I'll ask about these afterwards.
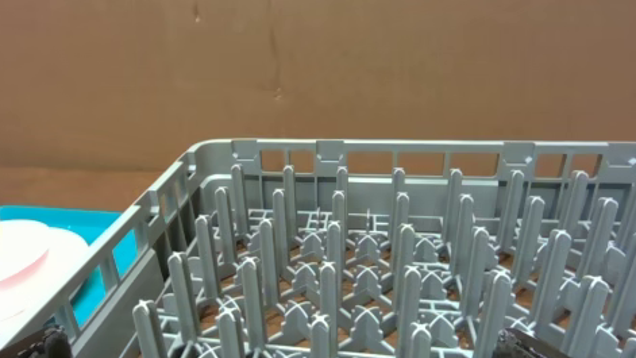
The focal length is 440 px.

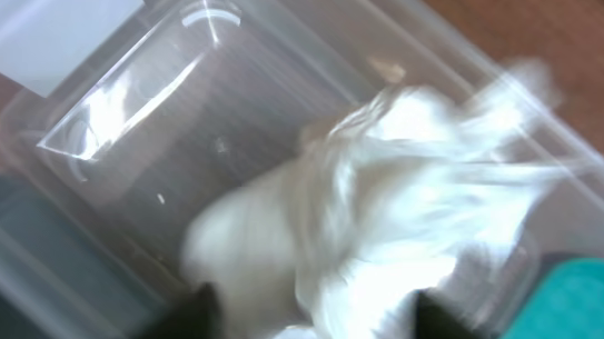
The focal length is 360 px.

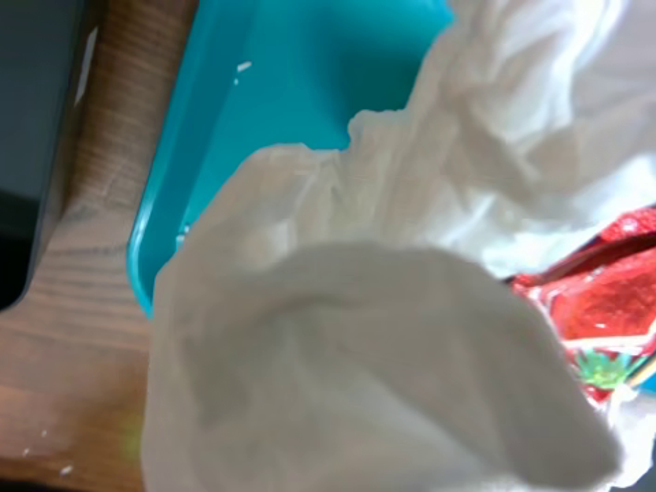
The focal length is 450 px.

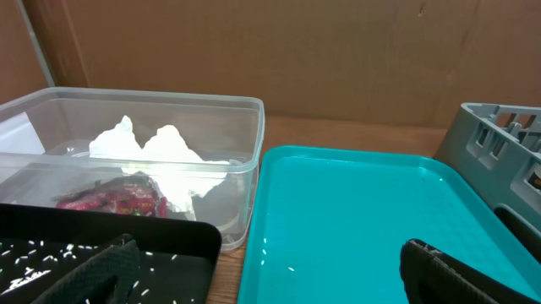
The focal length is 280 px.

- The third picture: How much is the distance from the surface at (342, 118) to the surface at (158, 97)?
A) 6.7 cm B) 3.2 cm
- A) 6.7 cm
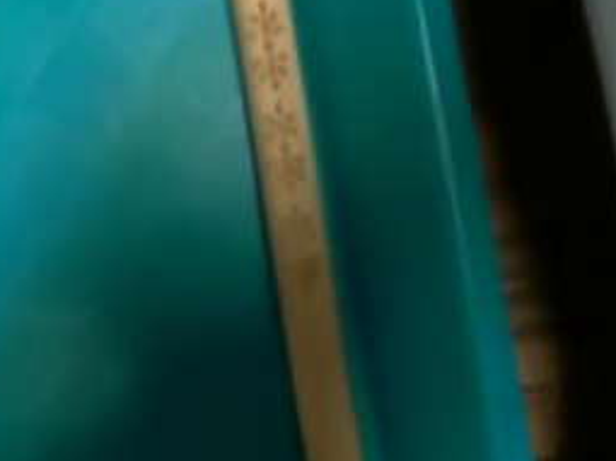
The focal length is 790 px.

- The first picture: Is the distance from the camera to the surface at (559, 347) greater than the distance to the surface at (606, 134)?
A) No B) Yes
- A) No
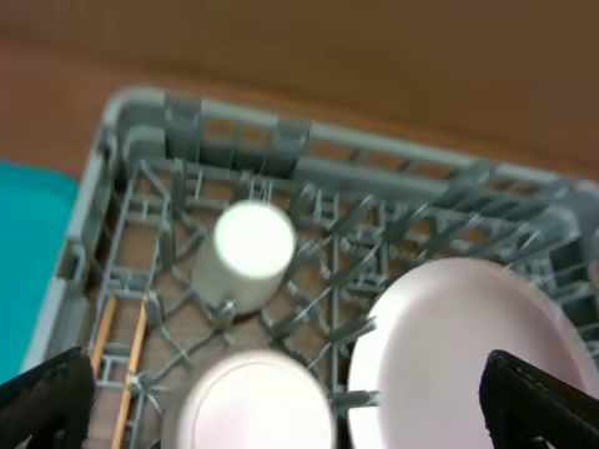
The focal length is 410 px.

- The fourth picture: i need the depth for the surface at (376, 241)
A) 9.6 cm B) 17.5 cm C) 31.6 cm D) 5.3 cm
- C) 31.6 cm
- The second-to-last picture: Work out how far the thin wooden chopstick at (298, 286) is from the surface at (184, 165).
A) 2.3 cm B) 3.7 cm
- A) 2.3 cm
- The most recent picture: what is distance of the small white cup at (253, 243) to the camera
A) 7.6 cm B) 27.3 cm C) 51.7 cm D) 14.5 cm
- B) 27.3 cm
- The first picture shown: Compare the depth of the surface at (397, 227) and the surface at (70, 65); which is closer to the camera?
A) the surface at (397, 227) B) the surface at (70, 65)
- A) the surface at (397, 227)
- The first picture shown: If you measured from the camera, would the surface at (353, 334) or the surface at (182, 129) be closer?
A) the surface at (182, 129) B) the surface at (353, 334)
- B) the surface at (353, 334)
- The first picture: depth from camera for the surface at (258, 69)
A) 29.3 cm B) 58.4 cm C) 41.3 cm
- B) 58.4 cm
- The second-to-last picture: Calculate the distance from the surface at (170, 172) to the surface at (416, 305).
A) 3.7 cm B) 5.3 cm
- A) 3.7 cm
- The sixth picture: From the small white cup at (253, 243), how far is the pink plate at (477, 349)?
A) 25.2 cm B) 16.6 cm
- B) 16.6 cm
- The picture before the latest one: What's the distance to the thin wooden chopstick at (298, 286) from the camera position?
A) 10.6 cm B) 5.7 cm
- A) 10.6 cm
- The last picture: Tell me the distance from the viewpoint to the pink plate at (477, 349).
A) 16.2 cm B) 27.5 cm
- B) 27.5 cm
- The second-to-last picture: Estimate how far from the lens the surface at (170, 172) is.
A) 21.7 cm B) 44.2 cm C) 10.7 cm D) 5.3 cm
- C) 10.7 cm
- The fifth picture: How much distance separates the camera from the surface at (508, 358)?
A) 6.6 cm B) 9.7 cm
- B) 9.7 cm
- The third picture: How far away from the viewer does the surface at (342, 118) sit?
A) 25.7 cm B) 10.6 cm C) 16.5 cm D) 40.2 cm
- C) 16.5 cm
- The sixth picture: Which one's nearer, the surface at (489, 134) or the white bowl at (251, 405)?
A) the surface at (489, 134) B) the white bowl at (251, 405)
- B) the white bowl at (251, 405)
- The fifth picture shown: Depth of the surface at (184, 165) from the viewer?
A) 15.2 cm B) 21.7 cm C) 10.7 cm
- C) 10.7 cm
